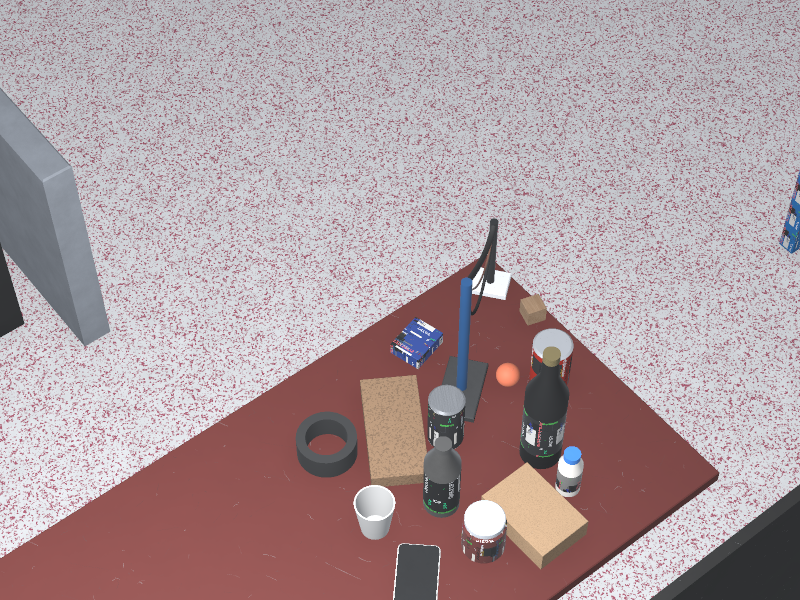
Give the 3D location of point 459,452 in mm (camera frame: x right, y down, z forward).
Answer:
(107, 275, 3006)

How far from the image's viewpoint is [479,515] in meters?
2.815

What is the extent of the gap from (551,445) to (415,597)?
1.186 feet

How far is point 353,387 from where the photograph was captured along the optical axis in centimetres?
309.4

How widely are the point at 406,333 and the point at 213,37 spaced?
170.4 cm

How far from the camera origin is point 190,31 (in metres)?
4.569

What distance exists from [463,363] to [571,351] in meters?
0.197

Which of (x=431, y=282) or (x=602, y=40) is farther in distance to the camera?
(x=602, y=40)

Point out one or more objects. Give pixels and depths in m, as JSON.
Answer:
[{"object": "can", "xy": [446, 414], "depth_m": 2.913}, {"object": "ball", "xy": [507, 374], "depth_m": 3.061}]

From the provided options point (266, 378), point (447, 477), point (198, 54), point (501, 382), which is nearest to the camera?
point (447, 477)

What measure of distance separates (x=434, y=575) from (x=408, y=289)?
1.273 metres

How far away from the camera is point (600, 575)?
3.541m

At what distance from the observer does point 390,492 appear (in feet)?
9.381

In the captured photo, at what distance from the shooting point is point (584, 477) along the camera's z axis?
297.3cm

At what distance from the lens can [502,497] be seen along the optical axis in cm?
289.4

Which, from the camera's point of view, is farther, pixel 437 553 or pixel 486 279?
pixel 486 279

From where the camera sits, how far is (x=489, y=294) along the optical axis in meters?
3.215

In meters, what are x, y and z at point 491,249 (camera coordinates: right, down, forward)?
(0.171, -0.094, 3.114)
